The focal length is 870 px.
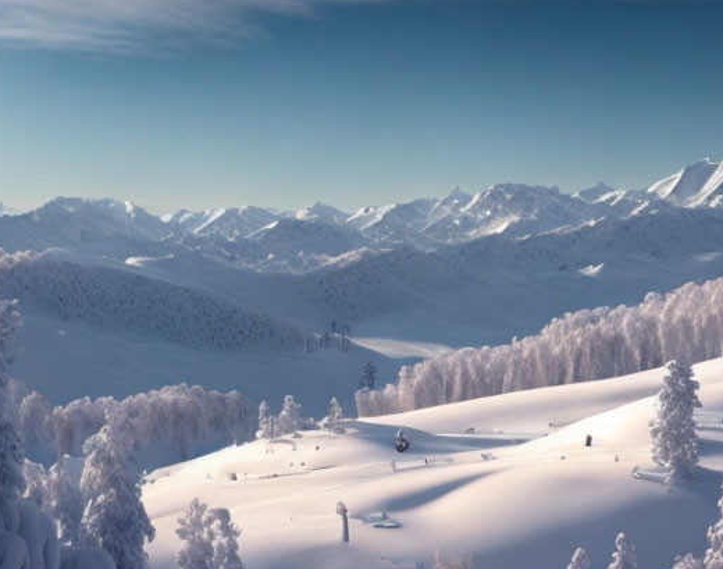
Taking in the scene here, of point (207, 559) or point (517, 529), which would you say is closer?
point (207, 559)

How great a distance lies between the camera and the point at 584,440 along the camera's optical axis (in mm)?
69820

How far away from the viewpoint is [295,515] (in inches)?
2241

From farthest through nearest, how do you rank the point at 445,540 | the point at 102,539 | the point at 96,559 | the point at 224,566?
1. the point at 445,540
2. the point at 102,539
3. the point at 224,566
4. the point at 96,559

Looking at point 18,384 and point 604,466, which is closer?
point 18,384

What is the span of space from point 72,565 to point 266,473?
2602 inches

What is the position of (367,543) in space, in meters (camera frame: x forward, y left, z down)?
(50.11, -0.37, 15.19)

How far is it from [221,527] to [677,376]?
4835 cm

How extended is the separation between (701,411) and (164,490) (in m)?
47.1

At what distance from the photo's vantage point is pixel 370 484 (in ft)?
201

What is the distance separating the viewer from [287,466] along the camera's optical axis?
251 ft

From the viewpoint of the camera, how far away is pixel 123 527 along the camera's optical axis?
23881mm

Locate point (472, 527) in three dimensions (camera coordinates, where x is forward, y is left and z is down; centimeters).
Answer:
(5094, -657, 1449)

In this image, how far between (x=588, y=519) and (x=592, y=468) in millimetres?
7119

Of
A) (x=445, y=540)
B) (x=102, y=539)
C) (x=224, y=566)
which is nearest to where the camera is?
(x=224, y=566)

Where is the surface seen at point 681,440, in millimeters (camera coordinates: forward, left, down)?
(53939, -19950, 9749)

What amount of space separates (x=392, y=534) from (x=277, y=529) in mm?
7326

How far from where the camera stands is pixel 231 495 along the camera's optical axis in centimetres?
6637

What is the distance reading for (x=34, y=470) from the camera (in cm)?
1874

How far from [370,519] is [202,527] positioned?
41505 millimetres

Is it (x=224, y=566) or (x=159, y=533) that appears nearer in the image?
(x=224, y=566)

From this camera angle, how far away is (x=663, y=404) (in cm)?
5519

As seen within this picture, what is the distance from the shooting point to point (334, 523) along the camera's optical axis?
53.2 m
